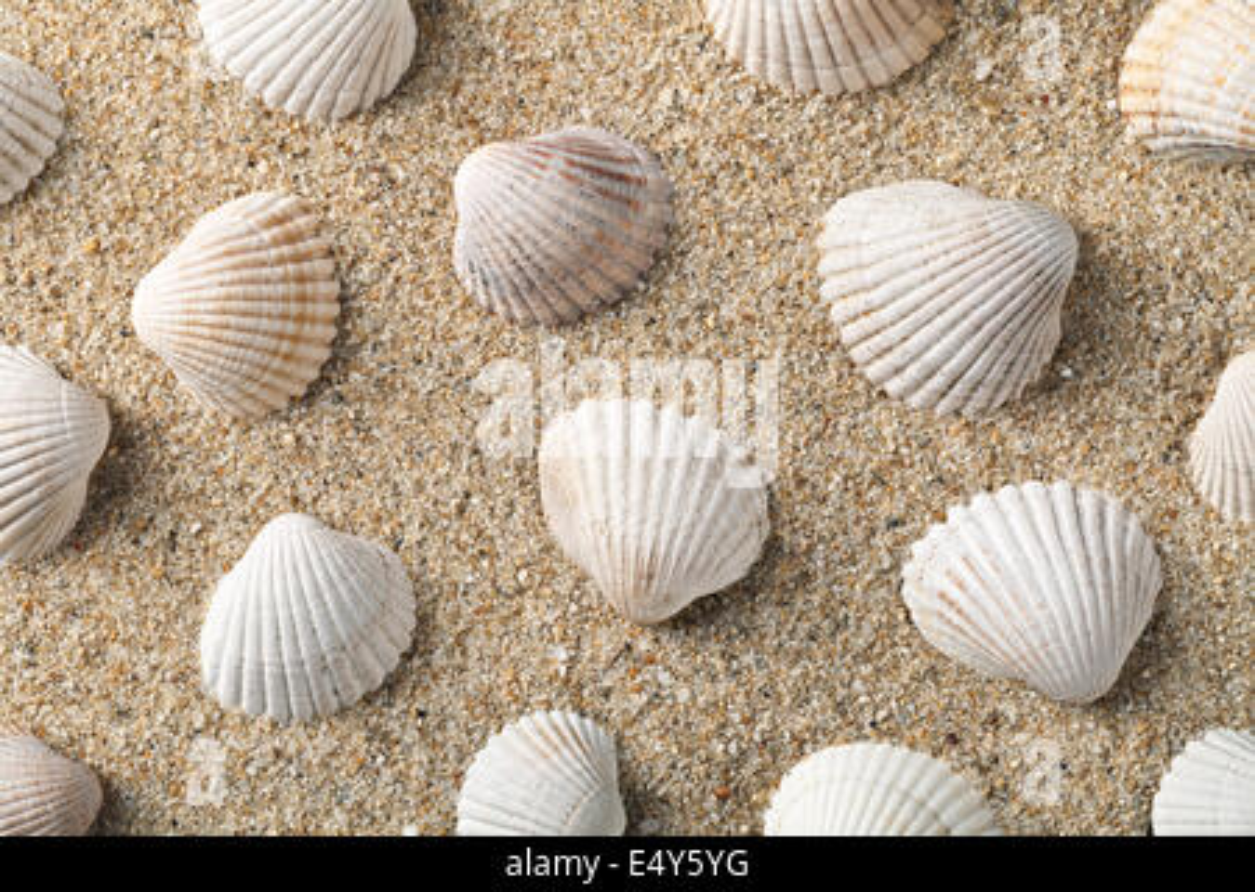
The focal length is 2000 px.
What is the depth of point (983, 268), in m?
0.259
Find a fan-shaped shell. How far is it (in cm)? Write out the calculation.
Pixel: (1036, 586)
Edge pixels: (904, 575), (1153, 597)
Size in the image = √((1153 − 904)² + (597 − 575)²) = 250 px
Physical size ≈ 3.3 cm
Distance from the camera = focal length × physical size / size in the image = 2000 × 3.3 / 250 = 26.4 cm
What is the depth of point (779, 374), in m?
0.271
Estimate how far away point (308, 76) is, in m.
0.272
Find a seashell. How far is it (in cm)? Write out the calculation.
Pixel: (946, 291)
Edge pixels: (821, 246), (1058, 333)
Size in the image = √((1058 − 821)² + (333 − 246)²) = 252 px
Physical size ≈ 3.3 cm
Distance from the camera = focal length × physical size / size in the image = 2000 × 3.3 / 252 = 26.2 cm
